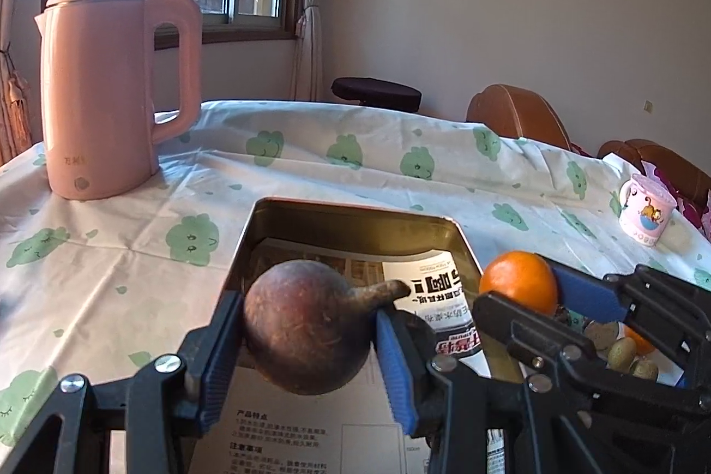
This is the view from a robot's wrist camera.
Q: Suppose I mirror this picture across its horizontal axis. Would the small orange seen at (520, 276) then appear on the left or right?
A: right
Q: Pushing the brown fruit seen at (308, 325) in a straight line until it touches the small orange seen at (520, 276): which way does the brown fruit seen at (308, 325) travel in the camera's view, left or right?
A: right
